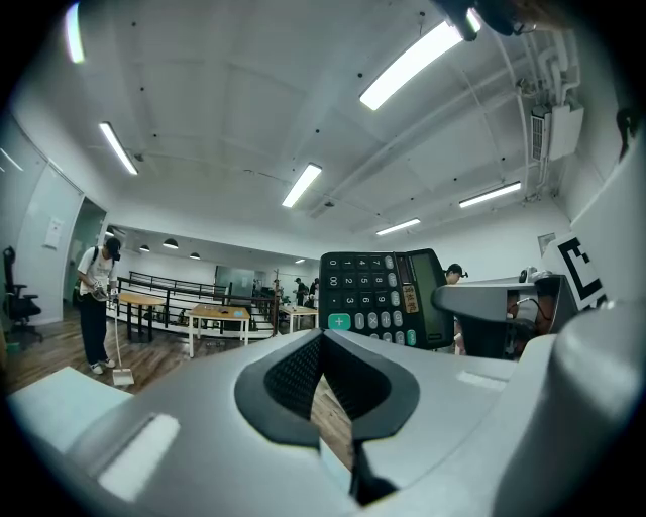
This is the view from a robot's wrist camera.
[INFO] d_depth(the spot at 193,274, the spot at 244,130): 10.5 feet
